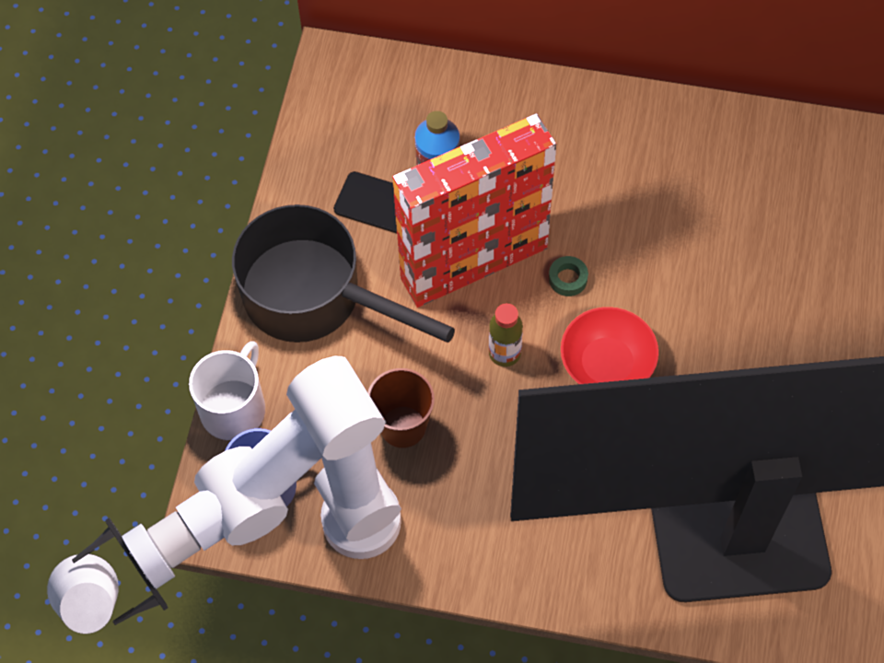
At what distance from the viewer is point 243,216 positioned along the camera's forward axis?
3450 millimetres

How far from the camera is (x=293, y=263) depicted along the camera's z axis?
2384 mm

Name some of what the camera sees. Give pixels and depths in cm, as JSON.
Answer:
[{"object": "mug", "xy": [228, 392], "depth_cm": 229.5}]

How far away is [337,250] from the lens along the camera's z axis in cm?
238.7

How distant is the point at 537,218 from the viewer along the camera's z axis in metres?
2.297

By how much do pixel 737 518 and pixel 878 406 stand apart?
0.295 metres

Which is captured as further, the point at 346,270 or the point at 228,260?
the point at 228,260

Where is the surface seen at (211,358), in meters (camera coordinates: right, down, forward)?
(-0.308, 0.036, 2.228)

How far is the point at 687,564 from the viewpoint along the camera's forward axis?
7.125 ft

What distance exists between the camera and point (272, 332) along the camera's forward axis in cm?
232.2

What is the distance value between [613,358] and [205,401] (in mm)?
565

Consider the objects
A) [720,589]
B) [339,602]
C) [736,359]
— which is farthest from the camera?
[339,602]

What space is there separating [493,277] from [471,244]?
0.118 metres

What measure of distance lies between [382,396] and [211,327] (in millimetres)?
1168

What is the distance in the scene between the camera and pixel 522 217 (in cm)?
227.4

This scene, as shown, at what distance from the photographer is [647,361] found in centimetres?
229.0

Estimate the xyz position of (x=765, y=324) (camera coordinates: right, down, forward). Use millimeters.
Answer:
(453, -10, 2335)

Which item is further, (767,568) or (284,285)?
(284,285)
